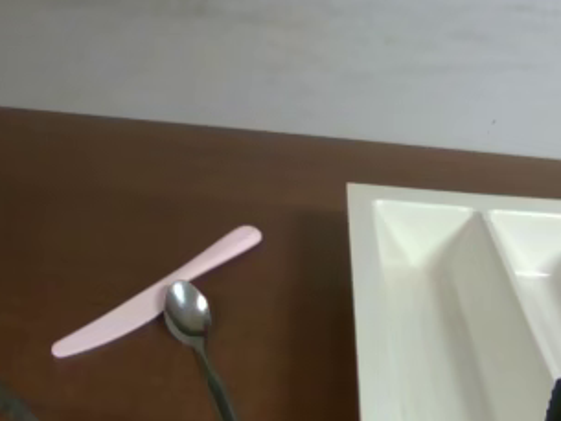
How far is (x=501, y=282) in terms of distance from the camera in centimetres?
36.4

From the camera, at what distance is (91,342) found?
0.34 m

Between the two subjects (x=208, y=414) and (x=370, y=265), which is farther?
(x=370, y=265)

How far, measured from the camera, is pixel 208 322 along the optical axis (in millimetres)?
357

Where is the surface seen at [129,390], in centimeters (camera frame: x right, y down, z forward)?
(-8.1, 9.6, 31.7)

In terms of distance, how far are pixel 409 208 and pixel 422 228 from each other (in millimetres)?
18

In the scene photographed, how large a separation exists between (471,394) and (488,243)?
10.7 centimetres

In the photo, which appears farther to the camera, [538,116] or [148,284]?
[538,116]

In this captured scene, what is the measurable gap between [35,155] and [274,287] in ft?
0.95

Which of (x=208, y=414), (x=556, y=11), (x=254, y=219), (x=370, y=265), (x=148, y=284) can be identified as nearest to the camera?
(x=208, y=414)

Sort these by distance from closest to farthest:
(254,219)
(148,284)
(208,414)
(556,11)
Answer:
(208,414)
(148,284)
(254,219)
(556,11)

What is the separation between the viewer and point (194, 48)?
1.952ft

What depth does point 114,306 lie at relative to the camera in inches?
14.79

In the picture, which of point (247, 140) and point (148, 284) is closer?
point (148, 284)

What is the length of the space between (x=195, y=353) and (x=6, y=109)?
1.433ft

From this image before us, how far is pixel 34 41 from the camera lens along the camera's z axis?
2.005 feet

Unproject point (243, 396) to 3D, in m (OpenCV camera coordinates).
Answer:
(-0.020, 0.099, 0.318)

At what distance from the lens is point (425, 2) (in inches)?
21.64

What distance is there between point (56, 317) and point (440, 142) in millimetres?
412

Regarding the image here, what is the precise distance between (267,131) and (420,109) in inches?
6.15

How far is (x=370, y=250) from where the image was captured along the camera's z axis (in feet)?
1.18

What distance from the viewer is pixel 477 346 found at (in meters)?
0.36

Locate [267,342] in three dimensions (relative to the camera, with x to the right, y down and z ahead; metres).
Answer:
(-0.008, 0.078, 0.354)
